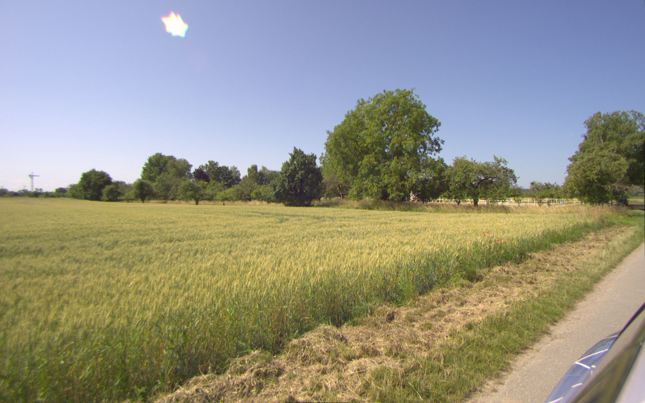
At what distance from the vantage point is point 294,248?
7.74 meters

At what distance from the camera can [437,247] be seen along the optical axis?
259 inches

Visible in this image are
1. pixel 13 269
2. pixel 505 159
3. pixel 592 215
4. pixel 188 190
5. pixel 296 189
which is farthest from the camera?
pixel 188 190

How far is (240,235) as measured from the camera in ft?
37.6

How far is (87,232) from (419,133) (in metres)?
38.2

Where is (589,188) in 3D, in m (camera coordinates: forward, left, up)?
(30.62, -24.86, 0.80)

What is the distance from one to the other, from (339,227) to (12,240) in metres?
10.3

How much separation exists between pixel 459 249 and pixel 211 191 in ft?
211

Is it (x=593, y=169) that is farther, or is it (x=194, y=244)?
(x=593, y=169)

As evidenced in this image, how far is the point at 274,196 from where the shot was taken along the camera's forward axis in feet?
142

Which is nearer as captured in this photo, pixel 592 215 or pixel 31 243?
pixel 31 243

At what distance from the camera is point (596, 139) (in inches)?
2027

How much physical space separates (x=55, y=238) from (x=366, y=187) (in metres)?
34.2

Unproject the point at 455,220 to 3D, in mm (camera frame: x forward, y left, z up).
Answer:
(16530, -6813, -1068)

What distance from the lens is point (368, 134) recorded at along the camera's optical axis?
42334mm

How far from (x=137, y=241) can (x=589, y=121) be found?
6524 centimetres

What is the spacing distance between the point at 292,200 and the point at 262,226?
2838 cm

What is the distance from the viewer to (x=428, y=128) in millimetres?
40509

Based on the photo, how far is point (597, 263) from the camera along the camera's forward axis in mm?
7400

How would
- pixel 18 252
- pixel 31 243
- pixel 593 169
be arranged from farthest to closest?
pixel 593 169
pixel 31 243
pixel 18 252

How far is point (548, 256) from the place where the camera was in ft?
26.5

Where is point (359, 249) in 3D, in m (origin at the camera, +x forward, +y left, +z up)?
(7.40, -0.93, -1.11)
